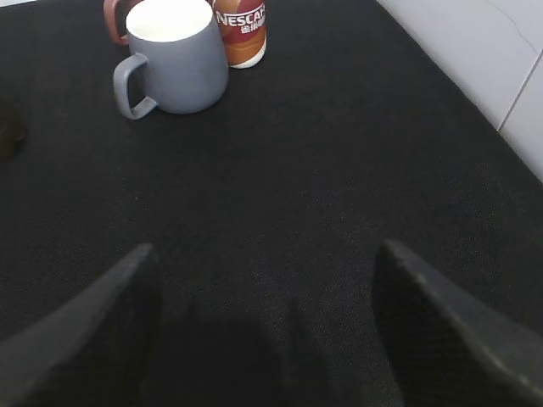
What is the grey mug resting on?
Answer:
A black surface
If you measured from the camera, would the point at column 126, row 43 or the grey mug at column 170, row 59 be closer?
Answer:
grey mug at column 170, row 59
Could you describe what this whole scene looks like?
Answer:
A mostly empty black surface fills the view, with a few items clustered at the top edge, including a grey mug with a white interior and a reddish-brown Nescafe container. A white panel or wall borders the surface at the upper right. Blurry dark gripper fingers show at the bottom.
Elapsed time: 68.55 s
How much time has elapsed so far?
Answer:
68.55 s
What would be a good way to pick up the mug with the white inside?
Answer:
By its handle, keeping it upright
